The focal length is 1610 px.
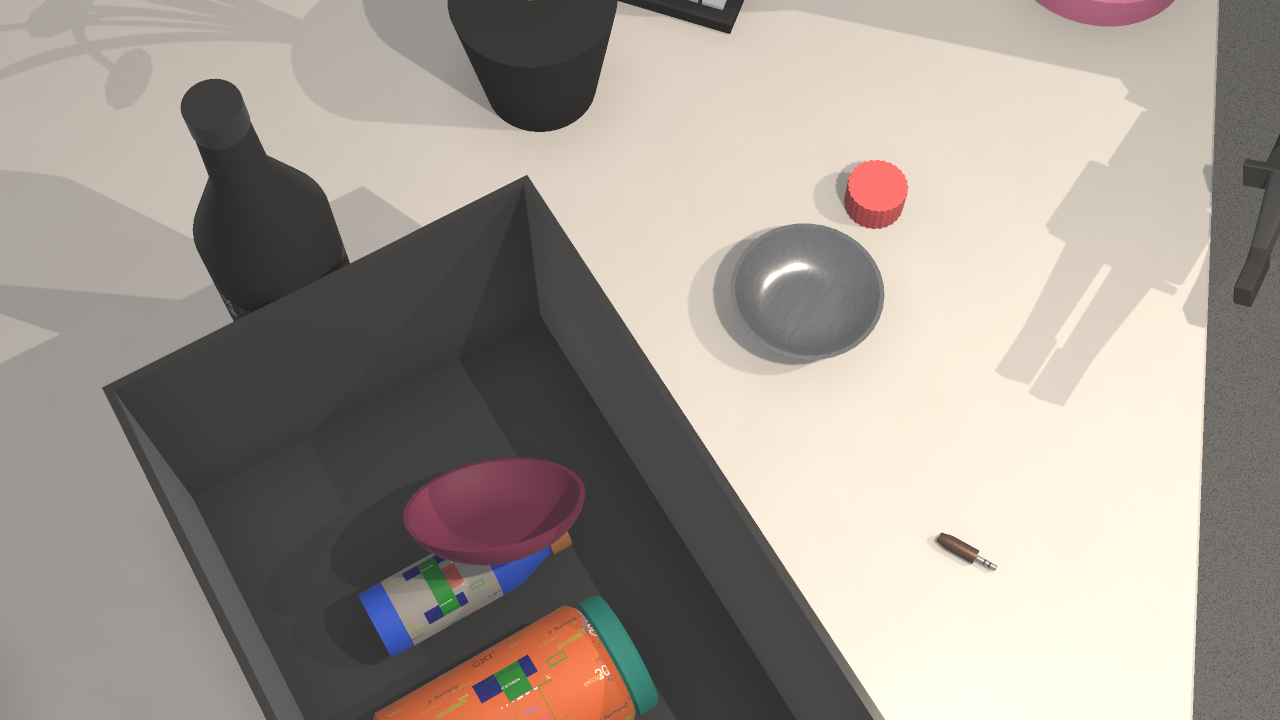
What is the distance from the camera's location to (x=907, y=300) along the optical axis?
3.519 ft

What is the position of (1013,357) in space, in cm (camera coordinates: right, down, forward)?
(24.5, -0.2, 105.5)

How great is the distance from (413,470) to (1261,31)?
1.58 meters

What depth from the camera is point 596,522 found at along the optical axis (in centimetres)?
100.4

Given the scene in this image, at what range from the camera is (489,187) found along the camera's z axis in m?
1.11

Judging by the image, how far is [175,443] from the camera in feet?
3.09

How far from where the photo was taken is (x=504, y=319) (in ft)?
3.41

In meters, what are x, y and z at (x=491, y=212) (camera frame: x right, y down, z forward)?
(-0.085, -0.084, 0.919)

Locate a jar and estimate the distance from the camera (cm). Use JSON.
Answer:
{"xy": [542, 675], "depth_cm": 88.3}

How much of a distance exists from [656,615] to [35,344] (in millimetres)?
448

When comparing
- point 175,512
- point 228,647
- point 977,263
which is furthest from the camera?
point 977,263

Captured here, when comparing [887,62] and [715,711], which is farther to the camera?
[887,62]

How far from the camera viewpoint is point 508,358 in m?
1.05

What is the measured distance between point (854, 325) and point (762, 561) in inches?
10.39

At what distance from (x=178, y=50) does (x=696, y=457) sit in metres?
0.55

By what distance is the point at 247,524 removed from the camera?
1.00 m

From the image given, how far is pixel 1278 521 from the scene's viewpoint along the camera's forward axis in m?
1.86

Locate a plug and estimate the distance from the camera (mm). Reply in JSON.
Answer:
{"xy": [963, 550], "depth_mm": 990}

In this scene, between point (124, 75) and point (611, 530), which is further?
point (124, 75)
